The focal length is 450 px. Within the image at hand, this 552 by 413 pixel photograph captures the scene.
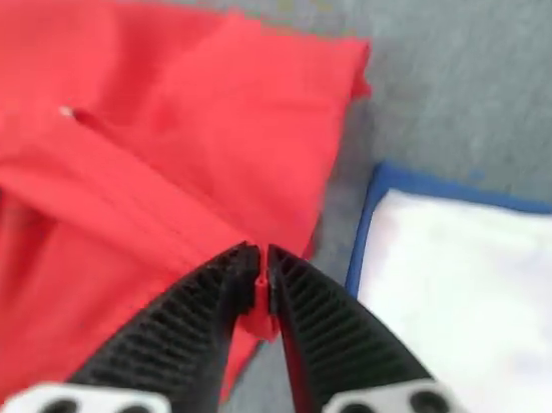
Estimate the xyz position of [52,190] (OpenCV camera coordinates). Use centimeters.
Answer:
(-9.2, -0.7, 19.0)

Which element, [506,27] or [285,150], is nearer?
[285,150]

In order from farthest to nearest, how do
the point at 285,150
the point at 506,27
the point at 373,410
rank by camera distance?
the point at 506,27
the point at 285,150
the point at 373,410

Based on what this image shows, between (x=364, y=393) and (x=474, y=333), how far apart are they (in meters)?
0.164

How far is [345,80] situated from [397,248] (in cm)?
8.1

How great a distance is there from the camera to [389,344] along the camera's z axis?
0.300 ft

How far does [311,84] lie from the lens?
0.198 meters

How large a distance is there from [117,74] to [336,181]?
0.115 meters

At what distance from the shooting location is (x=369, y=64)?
8.86 inches

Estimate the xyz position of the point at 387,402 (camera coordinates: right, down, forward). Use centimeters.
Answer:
(1.8, 3.2, 7.5)

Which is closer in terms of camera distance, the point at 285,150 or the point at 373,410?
the point at 373,410

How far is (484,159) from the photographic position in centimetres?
23.6

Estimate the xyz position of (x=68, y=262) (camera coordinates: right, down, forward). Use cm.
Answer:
(-9.5, 2.5, 21.2)

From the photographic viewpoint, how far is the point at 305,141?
0.197 metres

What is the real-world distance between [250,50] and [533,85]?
0.147 meters

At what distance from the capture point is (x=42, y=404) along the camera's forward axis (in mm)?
73

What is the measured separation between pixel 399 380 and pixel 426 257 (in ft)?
0.449

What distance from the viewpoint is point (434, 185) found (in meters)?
0.223

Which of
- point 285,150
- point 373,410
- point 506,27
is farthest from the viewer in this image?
point 506,27

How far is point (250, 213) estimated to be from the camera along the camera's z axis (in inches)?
7.93

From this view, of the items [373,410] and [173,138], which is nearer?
[373,410]

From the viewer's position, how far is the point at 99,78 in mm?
200

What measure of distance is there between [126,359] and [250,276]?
4.4 cm
